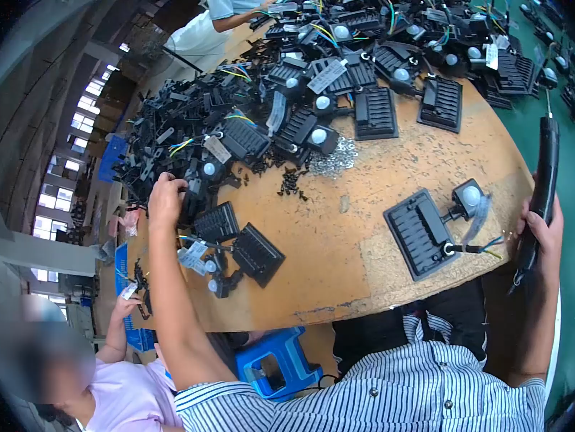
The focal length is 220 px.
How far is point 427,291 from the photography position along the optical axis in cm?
24.5

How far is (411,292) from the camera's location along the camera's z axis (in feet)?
0.84

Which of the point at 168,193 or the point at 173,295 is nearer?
the point at 173,295

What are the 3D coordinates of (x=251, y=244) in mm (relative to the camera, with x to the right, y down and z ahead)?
(-66, 51, 395)

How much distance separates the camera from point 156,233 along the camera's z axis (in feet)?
1.03

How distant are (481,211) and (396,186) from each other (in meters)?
0.14

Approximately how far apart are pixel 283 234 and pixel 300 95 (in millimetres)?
265

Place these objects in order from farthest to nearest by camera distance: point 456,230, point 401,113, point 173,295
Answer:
point 401,113 → point 173,295 → point 456,230

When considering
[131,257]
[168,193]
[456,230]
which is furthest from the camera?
[131,257]

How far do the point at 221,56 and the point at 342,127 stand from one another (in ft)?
8.96

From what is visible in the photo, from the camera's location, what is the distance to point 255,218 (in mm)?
425

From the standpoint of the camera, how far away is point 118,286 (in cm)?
106.8

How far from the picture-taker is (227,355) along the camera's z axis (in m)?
0.67

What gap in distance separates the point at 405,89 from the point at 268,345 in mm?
993

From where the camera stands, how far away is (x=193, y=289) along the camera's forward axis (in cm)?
48.4

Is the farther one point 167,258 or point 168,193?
point 168,193

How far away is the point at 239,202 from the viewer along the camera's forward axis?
0.46 m

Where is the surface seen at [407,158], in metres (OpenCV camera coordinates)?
(0.182, -0.088, 0.292)

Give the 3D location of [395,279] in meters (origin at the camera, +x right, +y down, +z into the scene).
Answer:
(0.150, 0.087, 0.272)

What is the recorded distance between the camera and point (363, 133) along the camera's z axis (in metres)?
0.32

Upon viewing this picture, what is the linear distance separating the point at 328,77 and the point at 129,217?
87.3 centimetres

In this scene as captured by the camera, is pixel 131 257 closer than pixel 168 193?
No

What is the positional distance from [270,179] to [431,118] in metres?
0.31
